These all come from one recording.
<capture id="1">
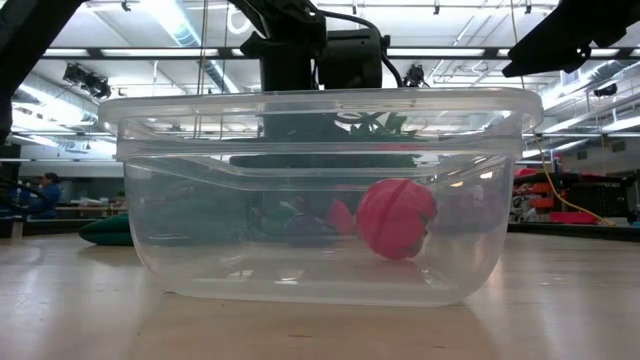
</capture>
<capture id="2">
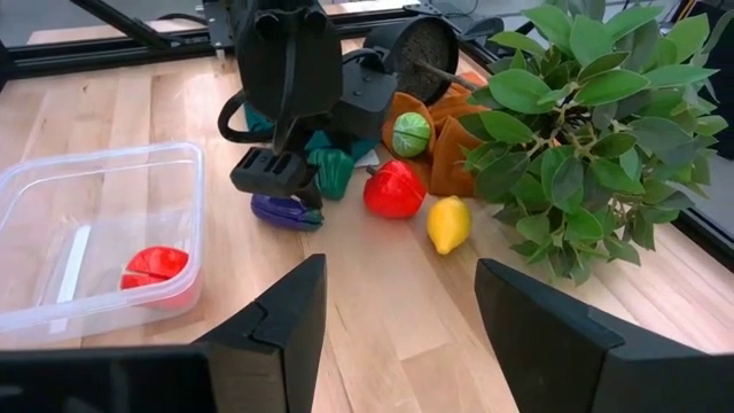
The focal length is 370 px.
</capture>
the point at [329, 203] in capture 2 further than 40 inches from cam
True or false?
False
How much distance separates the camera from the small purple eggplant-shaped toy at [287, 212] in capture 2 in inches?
Approximately 14.4 inches.
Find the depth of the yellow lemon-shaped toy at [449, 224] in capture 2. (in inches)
13.9 inches.
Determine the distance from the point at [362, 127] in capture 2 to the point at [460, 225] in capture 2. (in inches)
approx 5.2 inches
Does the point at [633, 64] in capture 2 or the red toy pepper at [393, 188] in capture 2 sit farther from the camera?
That's the red toy pepper at [393, 188] in capture 2.
